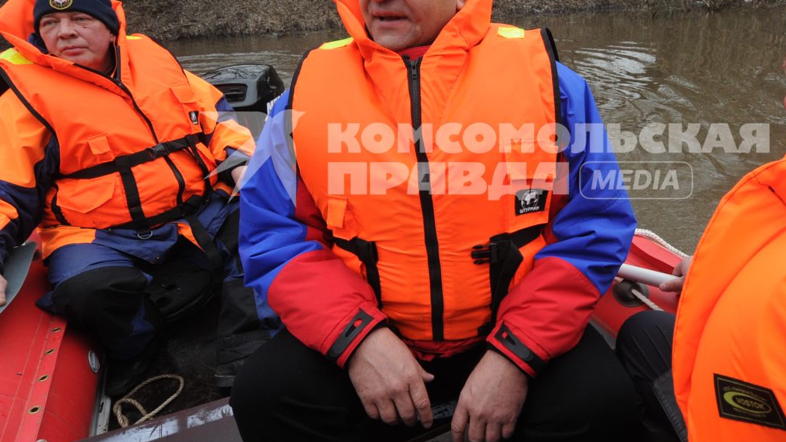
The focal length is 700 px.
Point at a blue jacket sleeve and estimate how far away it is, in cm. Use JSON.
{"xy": [569, 241], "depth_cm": 124.1}
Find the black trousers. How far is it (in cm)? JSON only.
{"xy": [342, 434], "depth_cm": 113.4}
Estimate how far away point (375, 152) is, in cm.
120.4
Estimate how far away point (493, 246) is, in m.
1.21
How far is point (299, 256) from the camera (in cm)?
120.4
